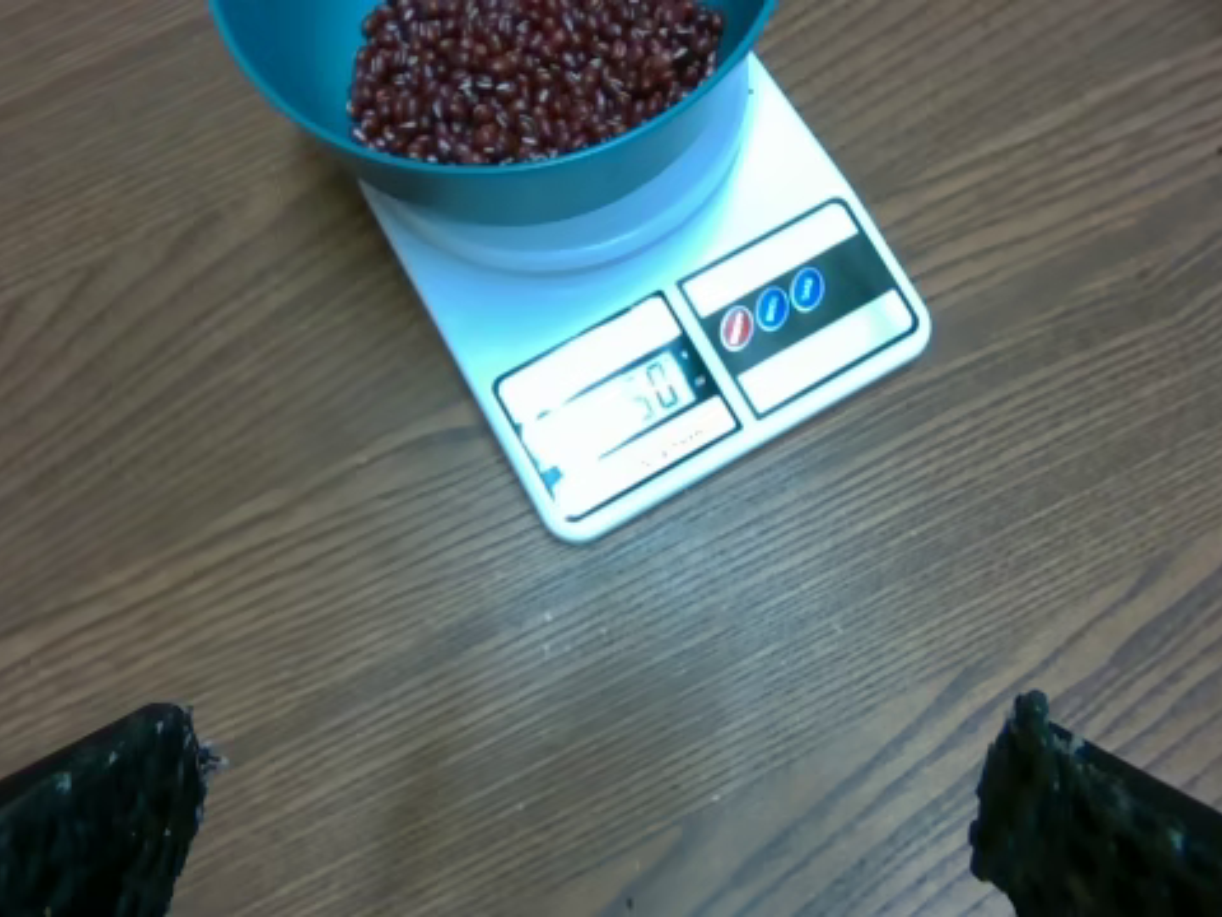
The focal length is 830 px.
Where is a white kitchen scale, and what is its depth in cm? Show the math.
Location: (665, 322)
Edge pixels: (463, 371), (837, 168)
Size in pixels = sqrt((837 - 463)**2 + (371 - 168)**2) = 426 px
True size ~ 15.1 cm
Distance from the camera = focal length * true size / size in pixels = 830 * 15.1 / 426 = 29.4 cm
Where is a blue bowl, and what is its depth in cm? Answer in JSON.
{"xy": [291, 36], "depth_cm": 25.7}
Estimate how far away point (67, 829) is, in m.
0.073
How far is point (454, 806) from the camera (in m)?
0.269
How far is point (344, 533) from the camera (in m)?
0.292
